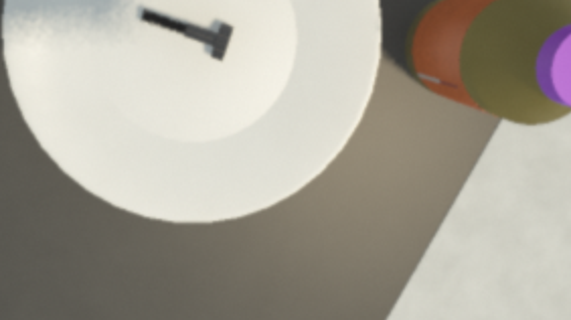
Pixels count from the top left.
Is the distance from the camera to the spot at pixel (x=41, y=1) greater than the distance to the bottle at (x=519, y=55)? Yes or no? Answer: yes
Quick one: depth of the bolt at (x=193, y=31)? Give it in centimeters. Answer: roughly 38.9 cm
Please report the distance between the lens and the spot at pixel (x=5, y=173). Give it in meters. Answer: roughly 0.410 m
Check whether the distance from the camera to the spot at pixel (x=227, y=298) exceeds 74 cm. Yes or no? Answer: no
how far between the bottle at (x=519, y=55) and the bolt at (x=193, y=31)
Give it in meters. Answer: roughly 0.166 m
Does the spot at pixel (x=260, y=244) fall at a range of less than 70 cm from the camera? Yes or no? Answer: yes
